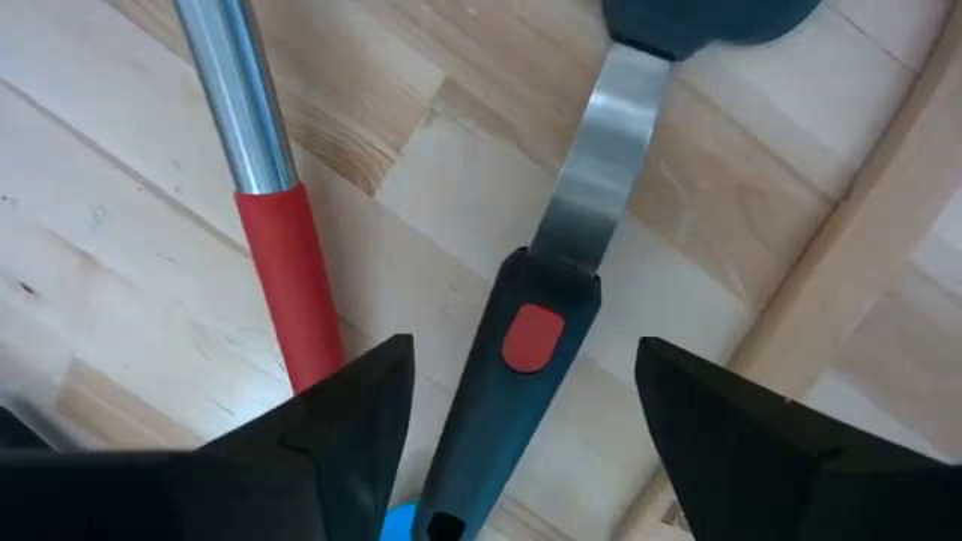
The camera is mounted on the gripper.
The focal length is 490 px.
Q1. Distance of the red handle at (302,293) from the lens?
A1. 0.148 m.

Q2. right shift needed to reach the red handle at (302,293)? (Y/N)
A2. N.

